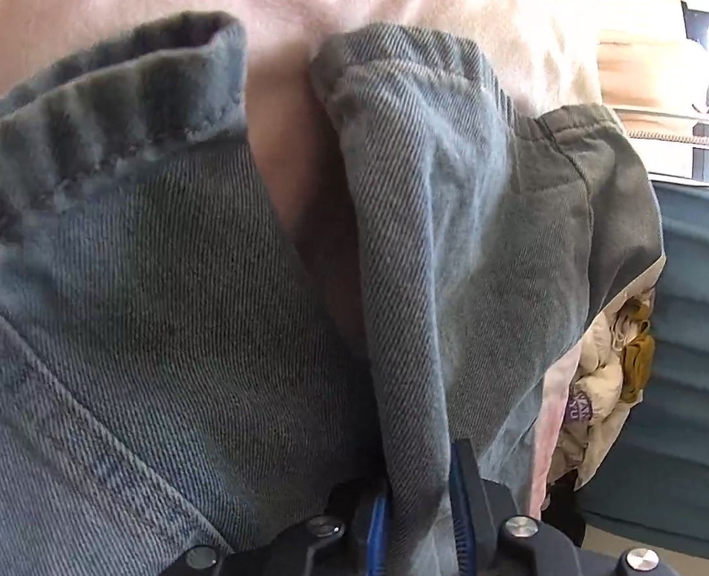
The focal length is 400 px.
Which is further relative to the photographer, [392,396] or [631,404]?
[631,404]

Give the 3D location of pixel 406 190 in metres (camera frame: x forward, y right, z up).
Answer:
(0.084, 0.011, 0.021)

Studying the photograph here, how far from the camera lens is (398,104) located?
0.269 ft

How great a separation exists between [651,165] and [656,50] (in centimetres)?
43.7

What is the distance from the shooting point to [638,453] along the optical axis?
1.283 m

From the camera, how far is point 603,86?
0.820 m

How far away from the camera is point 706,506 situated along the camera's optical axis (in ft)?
3.544

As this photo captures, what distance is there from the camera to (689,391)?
1.071 metres

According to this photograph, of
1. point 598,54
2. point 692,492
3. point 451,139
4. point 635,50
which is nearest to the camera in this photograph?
point 451,139

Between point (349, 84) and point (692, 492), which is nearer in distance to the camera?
point (349, 84)

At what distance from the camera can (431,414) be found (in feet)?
0.303

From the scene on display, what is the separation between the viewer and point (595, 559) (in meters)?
0.055

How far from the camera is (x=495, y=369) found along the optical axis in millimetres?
149

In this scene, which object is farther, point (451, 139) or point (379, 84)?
point (451, 139)

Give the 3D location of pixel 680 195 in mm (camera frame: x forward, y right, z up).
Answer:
(917, 976, 336)

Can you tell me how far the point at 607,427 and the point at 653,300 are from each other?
0.436 m

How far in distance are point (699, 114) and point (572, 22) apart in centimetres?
96.0

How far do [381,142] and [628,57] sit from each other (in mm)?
1035

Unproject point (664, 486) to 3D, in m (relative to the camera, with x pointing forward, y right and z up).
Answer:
(1.220, 1.363, -0.848)

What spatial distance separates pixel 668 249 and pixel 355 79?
138.0 cm

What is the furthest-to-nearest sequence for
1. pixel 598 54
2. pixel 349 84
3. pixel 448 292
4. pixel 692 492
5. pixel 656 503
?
pixel 656 503
pixel 692 492
pixel 598 54
pixel 448 292
pixel 349 84

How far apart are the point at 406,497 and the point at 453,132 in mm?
100

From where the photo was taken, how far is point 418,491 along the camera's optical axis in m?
0.095
